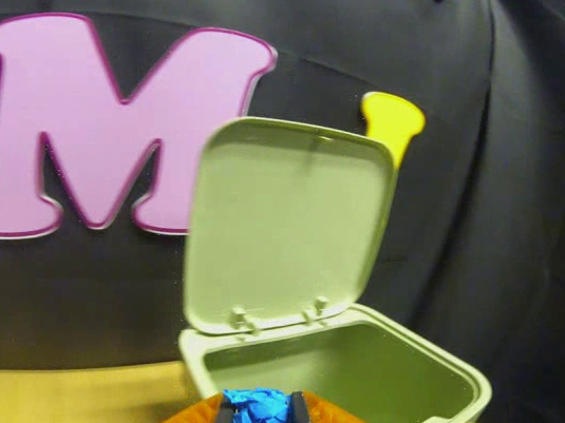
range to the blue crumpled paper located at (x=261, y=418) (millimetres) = 107
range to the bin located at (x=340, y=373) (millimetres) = 336
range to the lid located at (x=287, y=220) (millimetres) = 264
